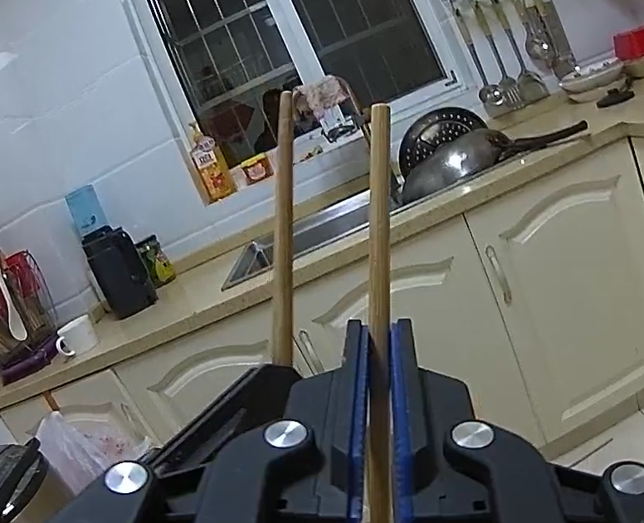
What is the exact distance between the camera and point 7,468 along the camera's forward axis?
0.72 metres

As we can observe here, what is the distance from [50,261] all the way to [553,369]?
145.2cm

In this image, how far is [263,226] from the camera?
1609 millimetres

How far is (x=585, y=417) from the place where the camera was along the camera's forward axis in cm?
117.5

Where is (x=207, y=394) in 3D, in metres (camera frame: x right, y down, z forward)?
(-0.265, 0.306, 1.127)

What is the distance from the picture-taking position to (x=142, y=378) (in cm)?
111.8

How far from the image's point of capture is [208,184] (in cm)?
160.5

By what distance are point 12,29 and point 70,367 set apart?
1.15m

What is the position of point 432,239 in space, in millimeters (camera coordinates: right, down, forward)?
(227, -44, 1038)

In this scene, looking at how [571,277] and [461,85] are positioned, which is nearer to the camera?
[571,277]

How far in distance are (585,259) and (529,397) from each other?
0.36 metres

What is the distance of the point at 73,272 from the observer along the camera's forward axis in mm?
1486

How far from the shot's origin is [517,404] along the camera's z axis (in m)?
1.15

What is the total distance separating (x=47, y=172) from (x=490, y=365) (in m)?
1.42

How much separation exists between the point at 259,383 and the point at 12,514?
0.81m

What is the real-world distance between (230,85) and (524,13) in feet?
3.27

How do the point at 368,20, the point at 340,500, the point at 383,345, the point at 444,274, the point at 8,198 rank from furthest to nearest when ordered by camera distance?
the point at 368,20
the point at 8,198
the point at 444,274
the point at 383,345
the point at 340,500

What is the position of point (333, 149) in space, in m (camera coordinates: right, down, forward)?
(0.033, -0.349, 1.570)

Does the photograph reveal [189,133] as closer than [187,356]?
No

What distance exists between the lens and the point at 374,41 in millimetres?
1565

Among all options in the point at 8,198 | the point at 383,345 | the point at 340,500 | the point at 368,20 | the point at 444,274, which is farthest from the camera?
the point at 368,20

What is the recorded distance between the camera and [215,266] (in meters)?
1.49

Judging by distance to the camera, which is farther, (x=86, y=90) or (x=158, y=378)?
(x=86, y=90)
